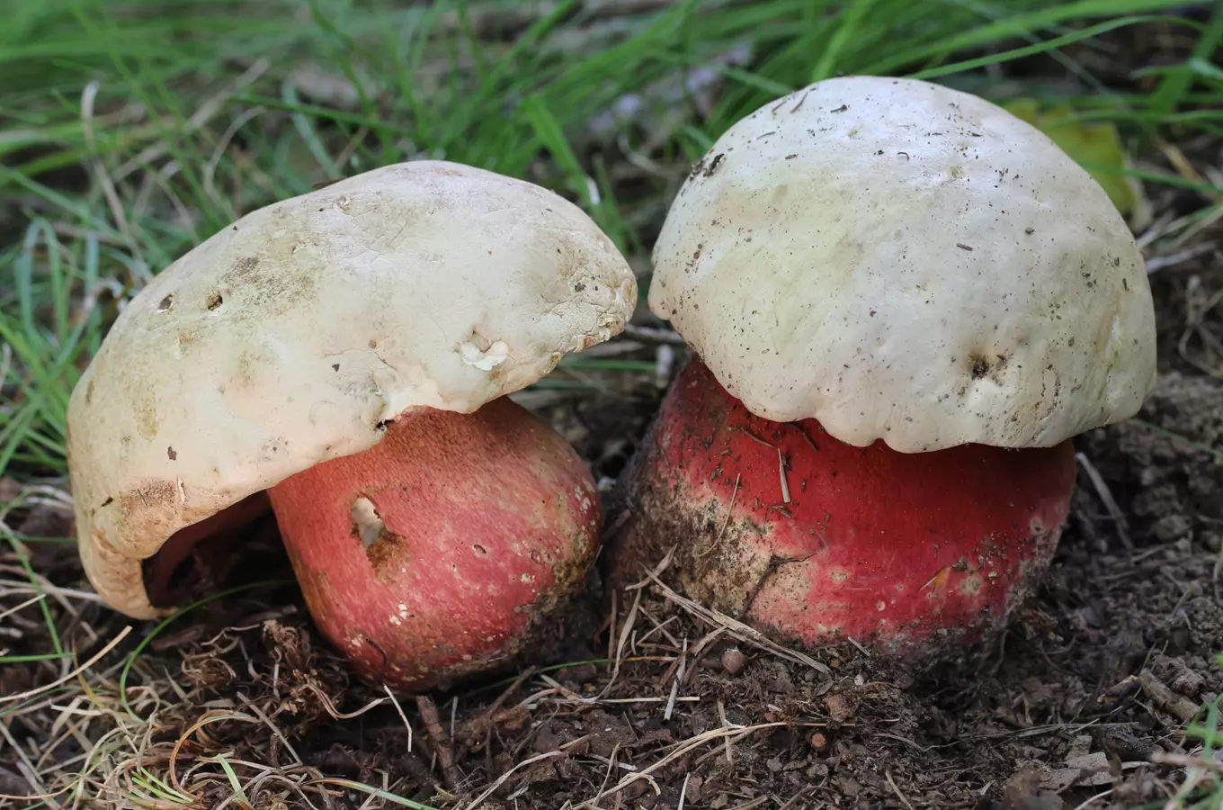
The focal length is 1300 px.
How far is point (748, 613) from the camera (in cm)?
35.0
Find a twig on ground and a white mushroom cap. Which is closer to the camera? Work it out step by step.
Twig on ground: pixel (439, 741), depth ≈ 34.4 cm
White mushroom cap: pixel (322, 343), depth ≈ 29.6 cm
Compare the depths: 29.6 < 34.4
Closer to the camera: white mushroom cap
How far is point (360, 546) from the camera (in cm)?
34.7
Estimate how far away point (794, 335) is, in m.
0.30
